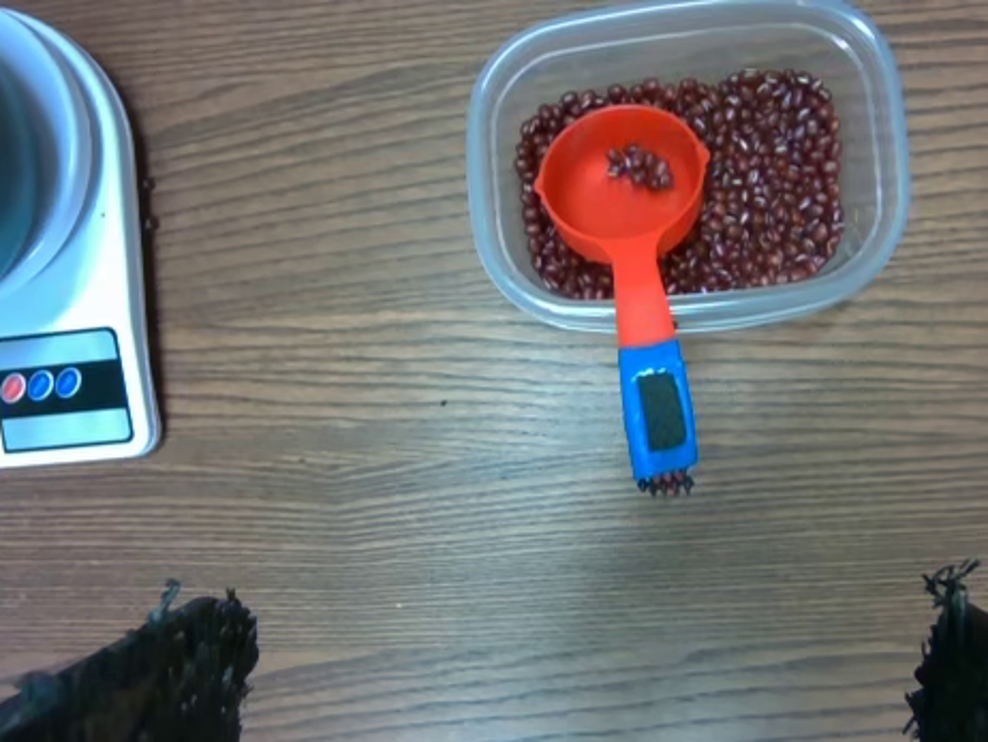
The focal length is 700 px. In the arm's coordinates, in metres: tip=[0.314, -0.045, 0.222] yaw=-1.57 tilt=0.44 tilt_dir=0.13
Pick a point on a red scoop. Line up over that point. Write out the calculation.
Red scoop: pixel (623, 180)
Going straight down, the gripper lands at: (627, 461)
Gap right in the picture ≈ -0.002 m
Gap up in the picture ≈ 0.123 m
Picture right, in the arm's axes = (cos(yaw), sin(yaw)) = (cos(-1.57), sin(-1.57)) = (0.001, -1.000)
Picture up, in the arm's axes = (-sin(yaw), cos(yaw)) = (1.000, 0.001)
Move = gap right × picture right + gap up × picture up = -0.002 × (0.001, -1.000) + 0.123 × (1.000, 0.001) = (0.123, 0.002) m
New position = tip + move = (0.314, -0.045) + (0.123, 0.002) = (0.437, -0.043) m
Length of the move = √(0.123² + 0.002²) = 0.123 m
Lined up before the move (within 0.02 m)? 0.123 ≥ 0.02, so no
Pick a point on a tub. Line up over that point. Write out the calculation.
Tub: pixel (869, 150)
Going straight down, the gripper lands at: (627, 461)
Gap right in the picture ≈ 0.091 m
Gap up in the picture ≈ 0.124 m
Picture right, in the arm's axes = (cos(yaw), sin(yaw)) = (cos(-1.57), sin(-1.57)) = (0.001, -1.000)
Picture up, in the arm's axes = (-sin(yaw), cos(yaw)) = (1.000, 0.001)
Move = gap right × picture right + gap up × picture up = 0.091 × (0.001, -1.000) + 0.124 × (1.000, 0.001) = (0.124, -0.091) m
New position = tip + move = (0.314, -0.045) + (0.124, -0.091) = (0.438, -0.136) m
Length of the move = √(0.124² + (-0.091)²) = 0.154 m
Lined up before the move (within 0.02 m)? 0.154 ≥ 0.02, so no
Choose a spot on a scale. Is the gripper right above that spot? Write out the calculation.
Scale: pixel (45, 321)
Going straight down, the gripper lands at: (627, 461)
Gap right in the picture ≈ -0.274 m
Gap up in the picture ≈ 0.063 m
Picture right, in the arm's axes = (cos(yaw), sin(yaw)) = (cos(-1.57), sin(-1.57)) = (0.001, -1.000)
Picture up, in the arm's axes = (-sin(yaw), cos(yaw)) = (1.000, 0.001)
Move = gap right × picture right + gap up × picture up = -0.274 × (0.001, -1.000) + 0.063 × (1.000, 0.001) = (0.063, 0.274) m
New position = tip + move = (0.314, -0.045) + (0.063, 0.274) = (0.377, 0.229) m
Length of the move = √(0.063² + 0.274²) = 0.281 m
Lined up (within 0.02 m)? 0.281 ≥ 0.02, so no
